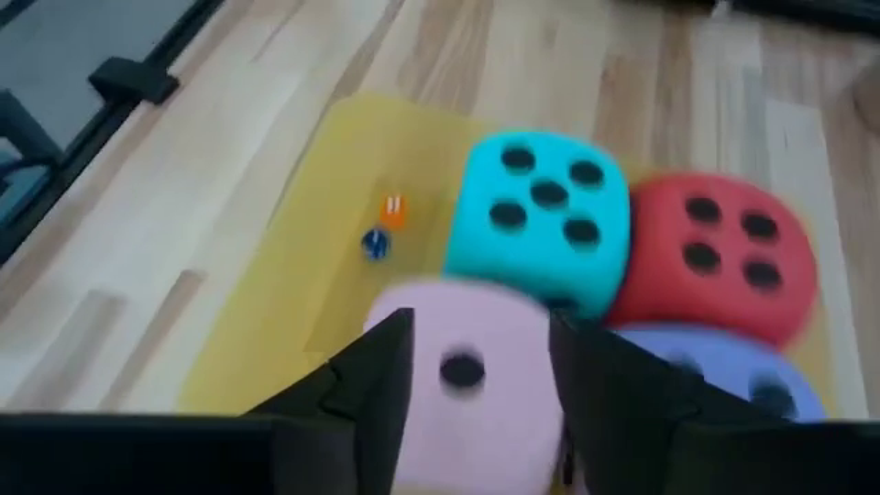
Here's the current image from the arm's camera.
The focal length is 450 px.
Report the distance the pink die at (484, 420) lies ahead of the fingertips along the gripper's heading. In centimetres, please. Use a full sentence. Moving straight along its axis, the tool tip reaches the level of the pink die at (484, 420) after 3.0 cm.
Say the move that gets the fingers lined up with the pink die at (484, 420). In centimetres, please. Use a full sentence. Pointing the fingers straight at the pink die at (484, 420) calls for a shift of 0.5 cm right and 5.5 cm down.
How should I move, left or right, to get my gripper in line with the tiny blue die at (377, 238)? Use a full sentence. Relative to the gripper, the tiny blue die at (377, 238) is on the left.
